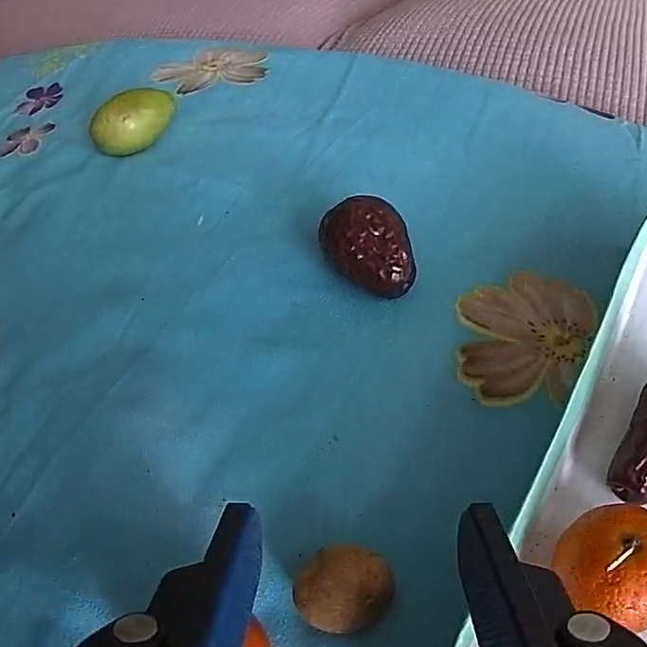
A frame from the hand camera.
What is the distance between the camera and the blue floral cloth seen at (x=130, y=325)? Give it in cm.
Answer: The blue floral cloth seen at (x=130, y=325) sits about 21.9 cm away.
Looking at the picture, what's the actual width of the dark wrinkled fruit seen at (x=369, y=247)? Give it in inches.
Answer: roughly 1.8 in
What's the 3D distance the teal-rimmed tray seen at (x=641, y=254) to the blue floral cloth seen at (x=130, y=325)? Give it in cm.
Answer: ~20.3 cm
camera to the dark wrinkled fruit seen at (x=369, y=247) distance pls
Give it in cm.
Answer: That's 21.5 cm.
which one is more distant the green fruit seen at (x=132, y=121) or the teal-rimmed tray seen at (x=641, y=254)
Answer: I think the green fruit.
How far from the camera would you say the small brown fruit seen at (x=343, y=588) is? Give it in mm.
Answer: 139 mm or so.
